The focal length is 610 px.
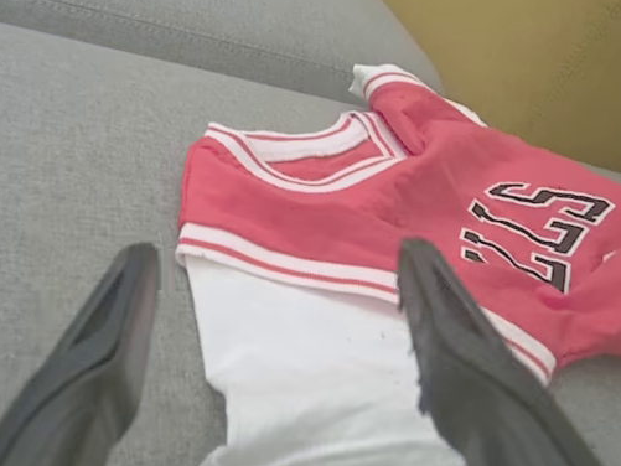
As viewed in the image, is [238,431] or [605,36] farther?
[605,36]

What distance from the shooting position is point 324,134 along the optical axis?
36.2cm

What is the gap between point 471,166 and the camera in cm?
36.5

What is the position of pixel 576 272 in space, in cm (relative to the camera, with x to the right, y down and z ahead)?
(14.0, 2.0, 32.7)

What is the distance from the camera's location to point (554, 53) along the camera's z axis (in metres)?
0.632

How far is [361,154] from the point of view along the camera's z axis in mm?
350

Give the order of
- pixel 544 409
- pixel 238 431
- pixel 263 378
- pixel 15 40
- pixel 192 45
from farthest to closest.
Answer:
pixel 192 45, pixel 15 40, pixel 263 378, pixel 238 431, pixel 544 409

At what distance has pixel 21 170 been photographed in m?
0.233

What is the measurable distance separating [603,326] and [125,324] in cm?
24.2

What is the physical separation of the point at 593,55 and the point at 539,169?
0.302 m

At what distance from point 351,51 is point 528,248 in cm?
34.3

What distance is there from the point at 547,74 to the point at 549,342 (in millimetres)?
465

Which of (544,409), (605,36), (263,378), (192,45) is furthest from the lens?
(605,36)

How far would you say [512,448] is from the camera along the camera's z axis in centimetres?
7.0

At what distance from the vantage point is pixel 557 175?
38.1 centimetres

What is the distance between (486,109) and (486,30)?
3.71 inches

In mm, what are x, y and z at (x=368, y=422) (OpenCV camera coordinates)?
(18, 57, 188)

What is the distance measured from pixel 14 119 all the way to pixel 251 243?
4.78 inches

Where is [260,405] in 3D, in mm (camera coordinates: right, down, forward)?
(-14, 48, 168)

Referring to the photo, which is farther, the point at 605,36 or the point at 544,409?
the point at 605,36

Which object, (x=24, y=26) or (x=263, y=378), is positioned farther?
(x=24, y=26)

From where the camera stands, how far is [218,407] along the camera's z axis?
19.3cm

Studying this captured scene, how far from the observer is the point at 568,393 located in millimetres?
265
